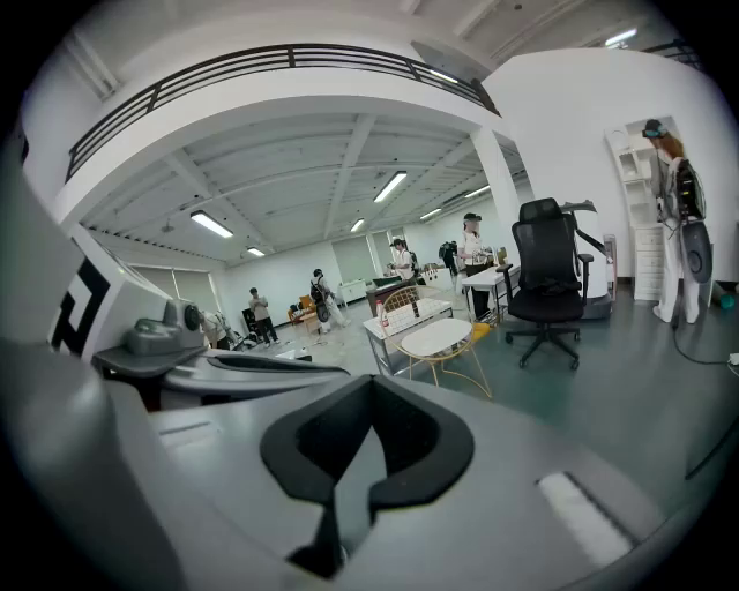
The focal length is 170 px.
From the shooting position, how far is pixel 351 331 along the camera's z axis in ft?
11.580

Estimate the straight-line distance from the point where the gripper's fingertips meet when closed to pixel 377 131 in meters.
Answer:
2.605

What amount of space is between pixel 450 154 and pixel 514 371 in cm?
336.6

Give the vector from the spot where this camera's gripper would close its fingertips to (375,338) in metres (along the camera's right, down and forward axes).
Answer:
(0.029, 0.291, 1.158)

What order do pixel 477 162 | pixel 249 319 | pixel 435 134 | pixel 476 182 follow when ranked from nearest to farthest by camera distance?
pixel 435 134 → pixel 477 162 → pixel 476 182 → pixel 249 319

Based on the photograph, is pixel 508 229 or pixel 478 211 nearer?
pixel 508 229

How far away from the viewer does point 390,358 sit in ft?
4.640

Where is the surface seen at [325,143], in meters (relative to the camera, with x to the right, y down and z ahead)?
(-0.582, -1.812, 1.702)

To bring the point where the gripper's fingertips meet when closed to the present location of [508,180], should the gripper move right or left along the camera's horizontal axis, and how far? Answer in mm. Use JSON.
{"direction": "right", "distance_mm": 1653}

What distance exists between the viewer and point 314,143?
1645 millimetres

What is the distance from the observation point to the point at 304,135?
147.7cm

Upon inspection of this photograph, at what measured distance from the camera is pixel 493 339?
1388 millimetres

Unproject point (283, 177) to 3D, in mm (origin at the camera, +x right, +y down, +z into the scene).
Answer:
(-1168, -1508, 1888)

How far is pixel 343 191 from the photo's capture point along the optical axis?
9.411 ft

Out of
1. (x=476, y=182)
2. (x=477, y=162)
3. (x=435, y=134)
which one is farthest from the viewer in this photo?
(x=476, y=182)

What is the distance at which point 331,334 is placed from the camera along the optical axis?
3.699 m

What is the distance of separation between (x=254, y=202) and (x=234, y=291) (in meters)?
3.883

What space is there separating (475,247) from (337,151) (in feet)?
7.427

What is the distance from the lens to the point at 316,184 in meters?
2.636

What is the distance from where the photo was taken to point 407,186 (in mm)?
3785

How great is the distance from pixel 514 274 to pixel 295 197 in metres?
3.639

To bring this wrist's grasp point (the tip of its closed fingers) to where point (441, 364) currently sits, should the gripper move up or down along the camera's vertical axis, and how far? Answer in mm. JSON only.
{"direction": "down", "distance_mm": 550}

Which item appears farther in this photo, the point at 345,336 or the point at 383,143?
the point at 345,336

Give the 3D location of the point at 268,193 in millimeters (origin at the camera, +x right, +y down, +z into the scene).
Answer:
(-1693, -1610, 2358)

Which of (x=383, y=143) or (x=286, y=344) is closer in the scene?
(x=383, y=143)

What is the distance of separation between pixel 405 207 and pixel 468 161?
2.200 metres

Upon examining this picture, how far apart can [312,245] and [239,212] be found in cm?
271.1
